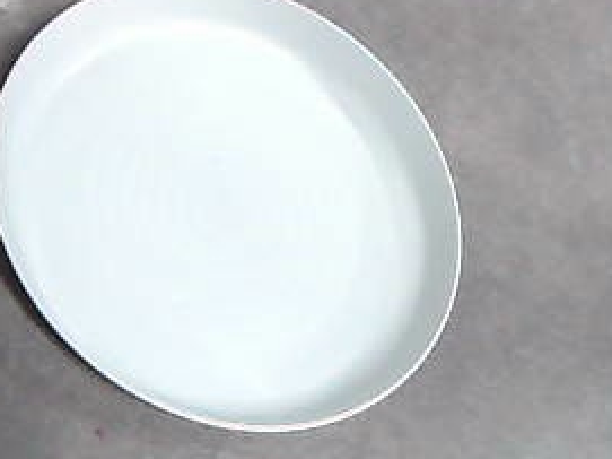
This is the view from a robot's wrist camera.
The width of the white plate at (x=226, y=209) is 19 cm.
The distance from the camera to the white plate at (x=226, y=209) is 40 cm.
